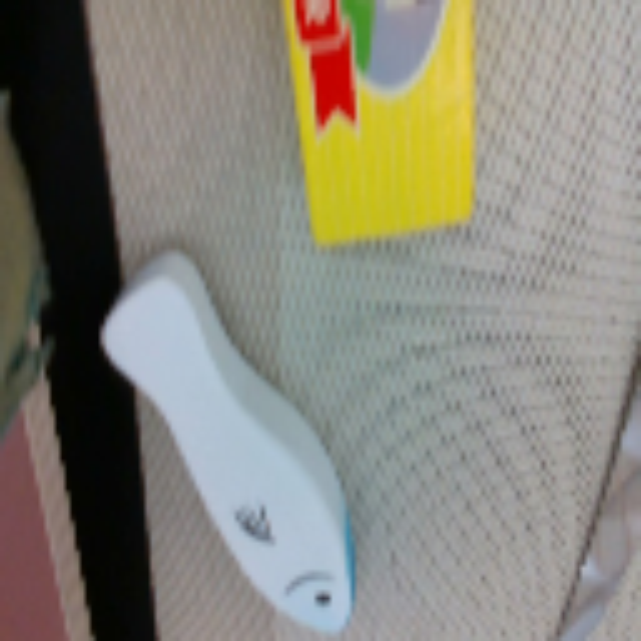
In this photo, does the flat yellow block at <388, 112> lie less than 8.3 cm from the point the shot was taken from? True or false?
False
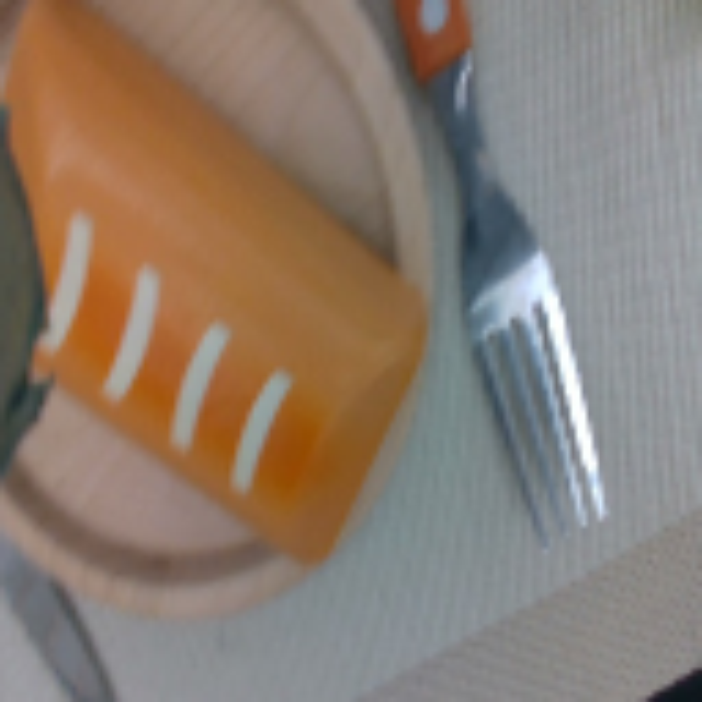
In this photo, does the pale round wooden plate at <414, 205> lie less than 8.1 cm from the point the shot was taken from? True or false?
False
